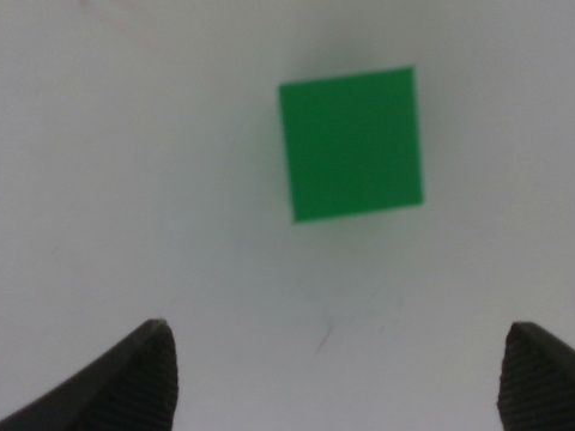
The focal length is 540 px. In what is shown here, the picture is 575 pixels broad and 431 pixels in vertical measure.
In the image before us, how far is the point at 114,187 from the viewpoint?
0.247m

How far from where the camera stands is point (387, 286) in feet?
0.833

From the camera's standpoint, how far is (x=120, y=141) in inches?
9.63

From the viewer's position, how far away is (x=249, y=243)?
250mm

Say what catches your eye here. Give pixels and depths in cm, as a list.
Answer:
- green cube (349, 143): 19.6 cm

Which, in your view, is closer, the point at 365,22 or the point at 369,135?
the point at 369,135

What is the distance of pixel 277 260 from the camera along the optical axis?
251 millimetres

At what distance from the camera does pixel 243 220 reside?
0.816 ft

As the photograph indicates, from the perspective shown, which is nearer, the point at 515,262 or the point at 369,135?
the point at 369,135

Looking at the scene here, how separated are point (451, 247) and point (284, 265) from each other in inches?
3.10

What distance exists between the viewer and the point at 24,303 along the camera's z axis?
250 millimetres

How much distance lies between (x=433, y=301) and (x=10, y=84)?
8.41 inches

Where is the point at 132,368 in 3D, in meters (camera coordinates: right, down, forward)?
(-0.026, 0.026, 0.094)

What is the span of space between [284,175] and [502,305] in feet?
0.401

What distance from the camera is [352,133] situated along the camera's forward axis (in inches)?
7.71

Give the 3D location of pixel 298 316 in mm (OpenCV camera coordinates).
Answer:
(5, 48, 254)

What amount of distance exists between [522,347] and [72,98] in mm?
211
